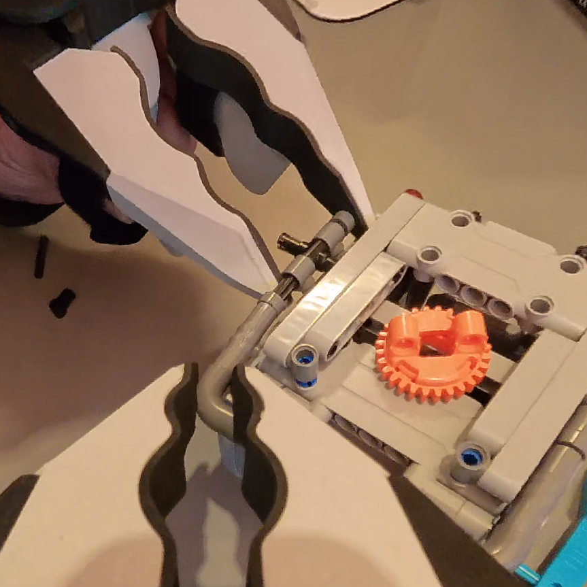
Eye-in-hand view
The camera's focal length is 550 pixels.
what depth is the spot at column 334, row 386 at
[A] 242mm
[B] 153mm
[B] 153mm
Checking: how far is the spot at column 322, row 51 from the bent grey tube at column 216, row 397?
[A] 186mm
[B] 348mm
[B] 348mm
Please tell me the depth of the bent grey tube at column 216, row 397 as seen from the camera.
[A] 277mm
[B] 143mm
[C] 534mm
[B] 143mm
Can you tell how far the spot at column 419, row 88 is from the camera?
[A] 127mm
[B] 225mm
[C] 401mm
[C] 401mm
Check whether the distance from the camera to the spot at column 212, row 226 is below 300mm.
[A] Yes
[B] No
[A] Yes
